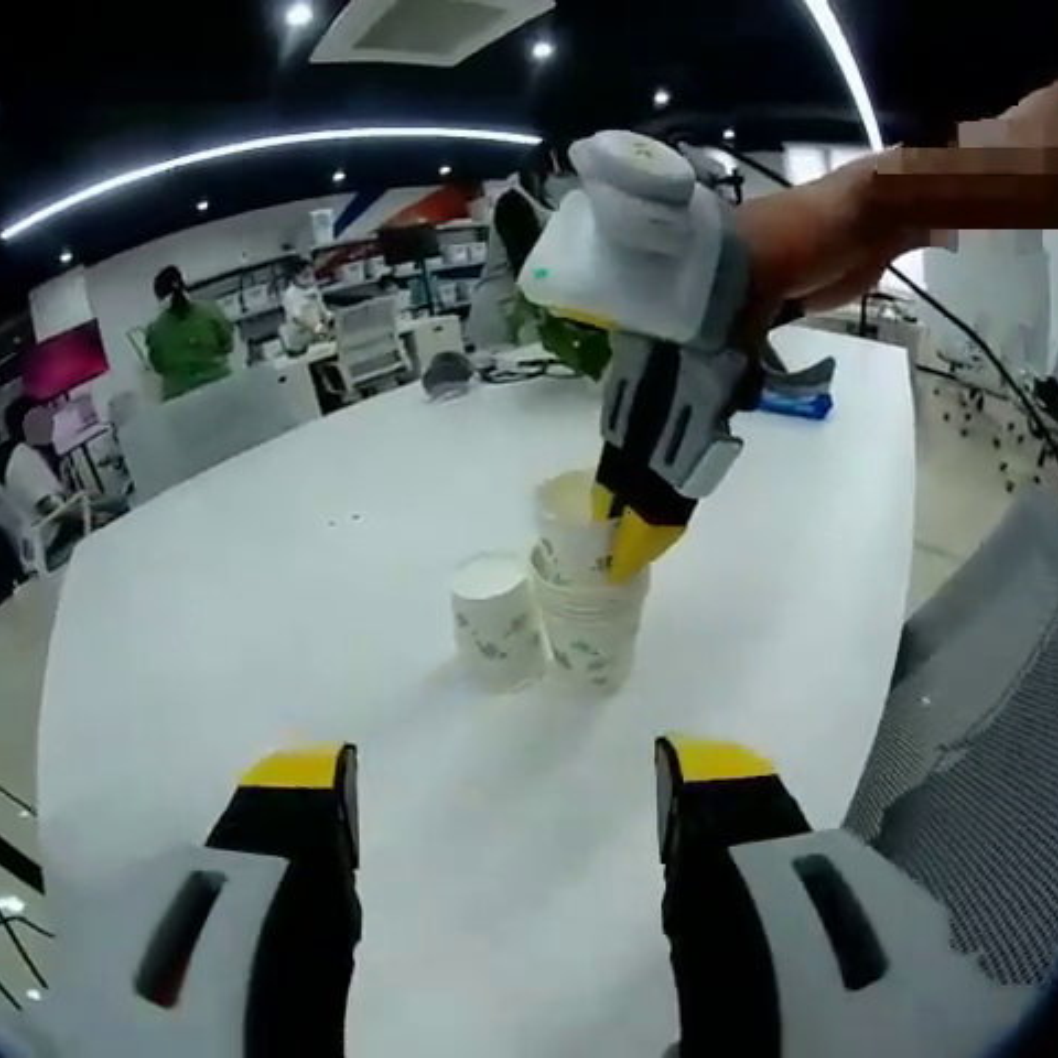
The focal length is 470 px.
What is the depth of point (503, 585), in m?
0.302
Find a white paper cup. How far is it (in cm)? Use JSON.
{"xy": [501, 649], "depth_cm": 30.9}
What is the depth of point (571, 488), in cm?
28.2
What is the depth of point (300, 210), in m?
3.931
